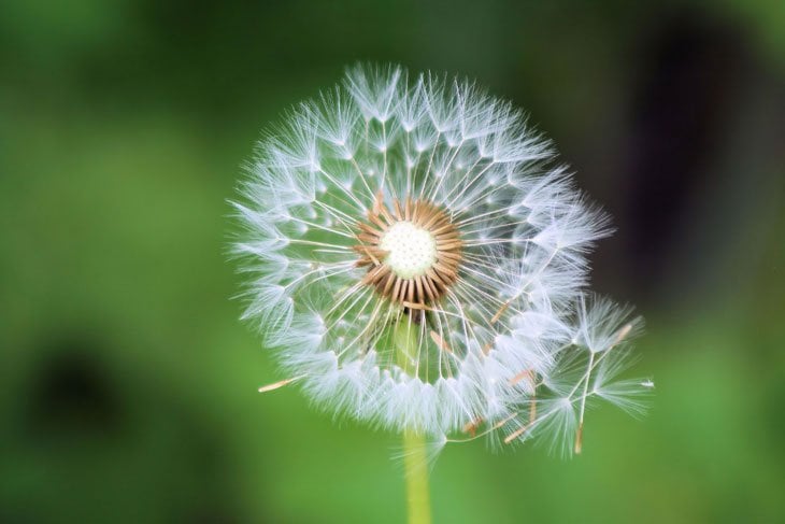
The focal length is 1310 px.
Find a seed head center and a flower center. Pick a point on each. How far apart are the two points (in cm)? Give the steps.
Seed head center: pixel (409, 250), depth ≈ 14.7 cm
Flower center: pixel (409, 251), depth ≈ 14.7 cm
Gap in the image plane ≈ 0.0 cm
Depth gap = 14.7 - 14.7 = 0.0 cm
Distance = √(gap in the image plane² + depth gap²) = √(0.0² + 0.0²) = 0.0 cm
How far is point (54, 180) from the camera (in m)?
0.20
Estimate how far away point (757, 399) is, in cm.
19.9
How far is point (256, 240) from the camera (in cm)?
15.8
